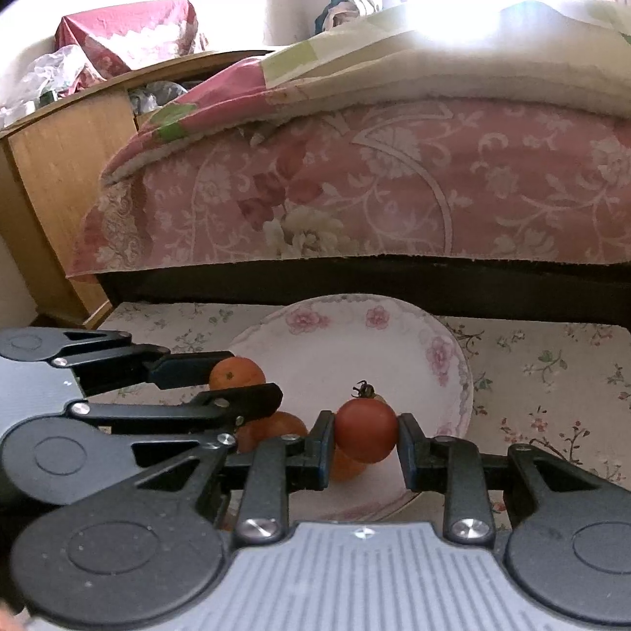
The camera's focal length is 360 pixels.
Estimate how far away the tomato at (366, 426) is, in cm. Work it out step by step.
Real size ~ 2.6 cm
Endpoints: (366, 398), (366, 463)
Size in the image = 463 - 398 = 65 px
Distance = focal length * real size / size in the image = 360 * 2.6 / 65 = 14.4 cm
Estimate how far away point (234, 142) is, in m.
0.266
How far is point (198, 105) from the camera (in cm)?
26.2
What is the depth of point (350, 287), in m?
0.297
